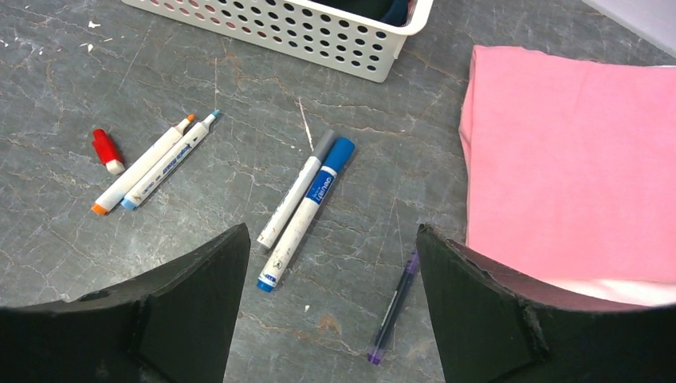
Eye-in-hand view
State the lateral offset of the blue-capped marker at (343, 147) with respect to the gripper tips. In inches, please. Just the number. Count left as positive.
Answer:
-0.3
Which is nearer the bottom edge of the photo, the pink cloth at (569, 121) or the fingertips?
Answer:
the fingertips
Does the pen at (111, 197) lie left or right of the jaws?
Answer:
left
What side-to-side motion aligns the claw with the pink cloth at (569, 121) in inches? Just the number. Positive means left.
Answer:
-8.1
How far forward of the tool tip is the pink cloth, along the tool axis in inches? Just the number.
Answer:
6.1
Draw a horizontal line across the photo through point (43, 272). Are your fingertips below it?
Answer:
no
